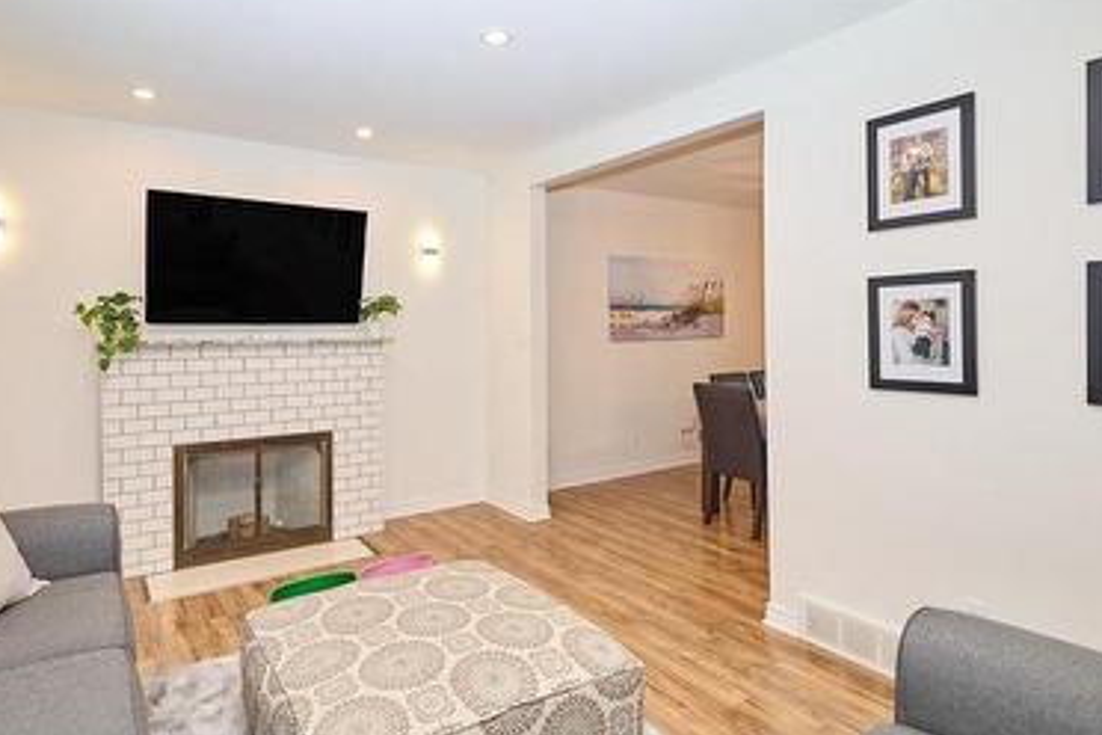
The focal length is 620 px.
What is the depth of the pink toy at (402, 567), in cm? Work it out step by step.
Edges: (359, 573), (435, 560)
Actual size: about 31.2 cm
Apparent size = sqrt((435 - 359)^2 + (573 - 560)^2) = 77 px
Distance = focal length * actual size / apparent size = 620 * 31.2 / 77 = 251.2 cm
